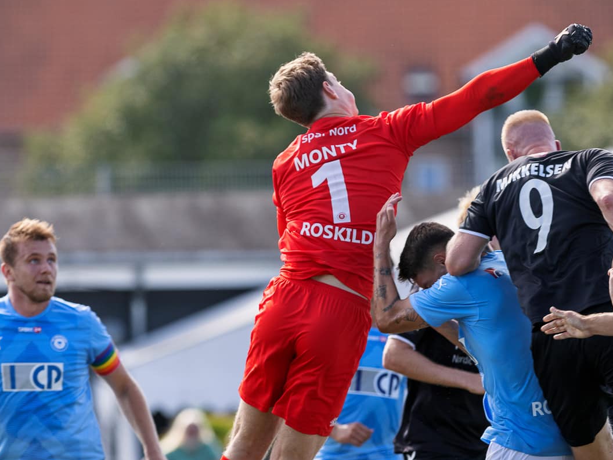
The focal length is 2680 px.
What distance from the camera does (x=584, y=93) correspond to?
3119 inches

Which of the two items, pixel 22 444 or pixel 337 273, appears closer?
pixel 337 273

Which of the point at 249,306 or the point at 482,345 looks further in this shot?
the point at 249,306

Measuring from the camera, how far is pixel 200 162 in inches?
3012

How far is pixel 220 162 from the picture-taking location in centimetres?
7444

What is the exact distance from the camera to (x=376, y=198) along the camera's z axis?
39.5 ft

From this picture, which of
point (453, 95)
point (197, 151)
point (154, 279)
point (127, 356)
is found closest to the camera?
point (453, 95)

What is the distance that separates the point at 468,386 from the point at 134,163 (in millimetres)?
63591

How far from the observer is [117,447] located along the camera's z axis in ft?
107

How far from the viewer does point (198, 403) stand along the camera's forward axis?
97.7 ft

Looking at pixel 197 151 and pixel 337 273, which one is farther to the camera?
pixel 197 151

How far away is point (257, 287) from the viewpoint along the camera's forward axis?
47402 mm

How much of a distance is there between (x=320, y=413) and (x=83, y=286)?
34.9 m

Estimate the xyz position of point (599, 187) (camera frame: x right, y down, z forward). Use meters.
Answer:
(1.28, -0.18, 11.73)

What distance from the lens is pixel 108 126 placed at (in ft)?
259

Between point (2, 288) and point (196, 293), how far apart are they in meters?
3.99

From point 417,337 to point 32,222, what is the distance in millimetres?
2229

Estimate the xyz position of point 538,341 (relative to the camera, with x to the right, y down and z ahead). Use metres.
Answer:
(1.06, 0.51, 12.24)

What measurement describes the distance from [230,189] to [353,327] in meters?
39.7

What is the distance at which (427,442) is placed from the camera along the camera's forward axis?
14.8 metres

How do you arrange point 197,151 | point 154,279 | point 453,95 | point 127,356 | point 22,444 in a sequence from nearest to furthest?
point 453,95 < point 22,444 < point 127,356 < point 154,279 < point 197,151

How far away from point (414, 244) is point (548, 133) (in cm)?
110

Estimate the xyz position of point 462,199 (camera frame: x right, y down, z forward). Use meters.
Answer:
(0.85, -0.17, 14.56)
